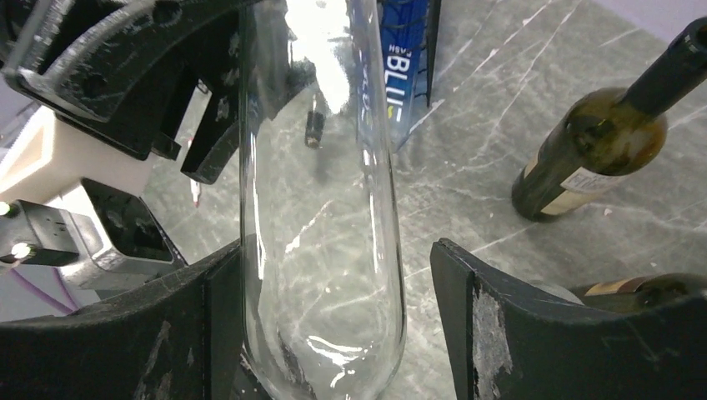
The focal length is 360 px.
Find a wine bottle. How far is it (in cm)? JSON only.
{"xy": [604, 141], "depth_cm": 27.9}
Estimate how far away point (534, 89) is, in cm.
51.4
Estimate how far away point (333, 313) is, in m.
0.118
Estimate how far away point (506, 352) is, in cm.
7.3
